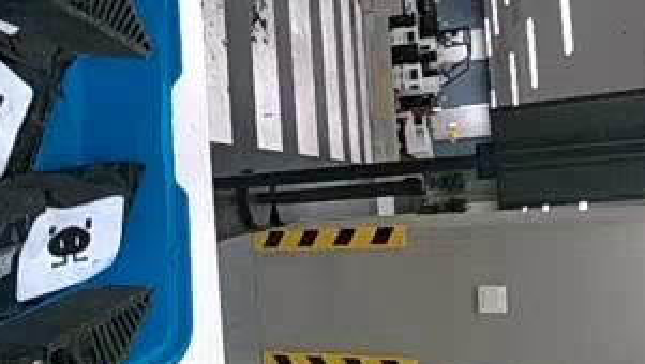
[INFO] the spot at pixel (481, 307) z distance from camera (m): 2.17
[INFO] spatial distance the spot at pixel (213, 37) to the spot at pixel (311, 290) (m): 1.34
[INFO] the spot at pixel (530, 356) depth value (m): 2.12
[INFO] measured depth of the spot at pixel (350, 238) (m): 2.35
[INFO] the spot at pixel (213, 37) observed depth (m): 2.18
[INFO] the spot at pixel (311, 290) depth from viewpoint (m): 2.40
